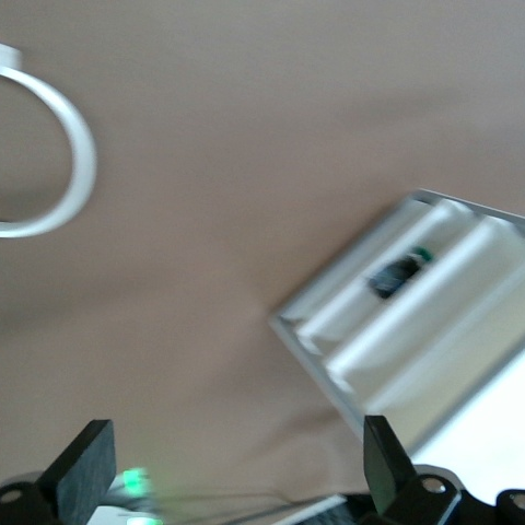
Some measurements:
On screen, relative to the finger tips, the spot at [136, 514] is lower.
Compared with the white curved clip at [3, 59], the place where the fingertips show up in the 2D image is lower.
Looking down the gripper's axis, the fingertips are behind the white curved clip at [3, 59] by 246mm.
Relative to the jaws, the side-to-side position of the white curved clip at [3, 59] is 235mm to the left.
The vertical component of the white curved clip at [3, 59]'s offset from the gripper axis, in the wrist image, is 234mm up.
